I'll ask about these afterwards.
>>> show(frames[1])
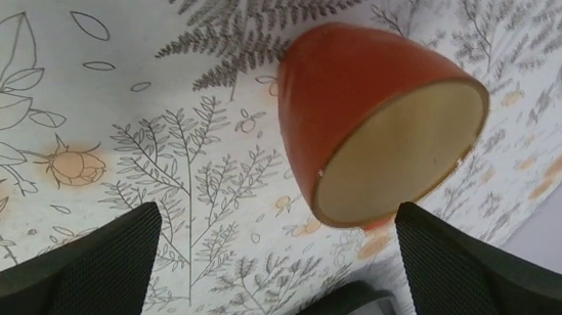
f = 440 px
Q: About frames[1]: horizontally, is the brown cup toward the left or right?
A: right
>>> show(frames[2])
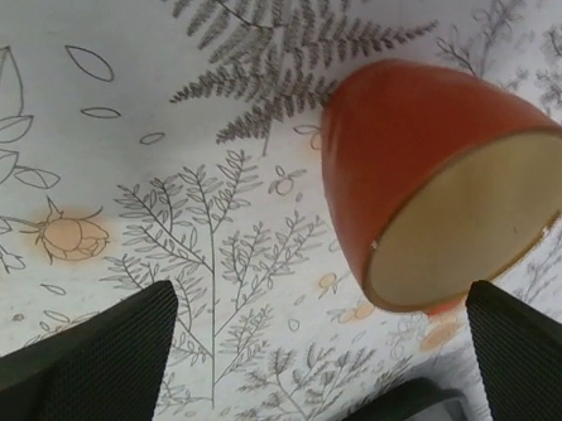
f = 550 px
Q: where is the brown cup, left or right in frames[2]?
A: right
